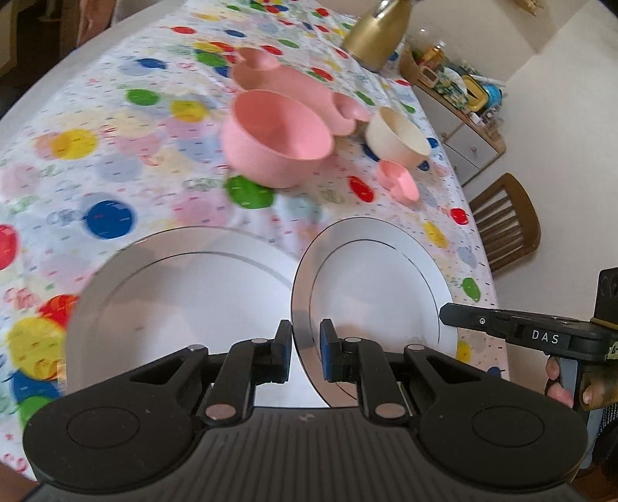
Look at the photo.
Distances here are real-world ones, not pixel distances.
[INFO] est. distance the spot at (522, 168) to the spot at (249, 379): 55 in.
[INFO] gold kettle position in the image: (377, 39)
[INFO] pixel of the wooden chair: (502, 228)
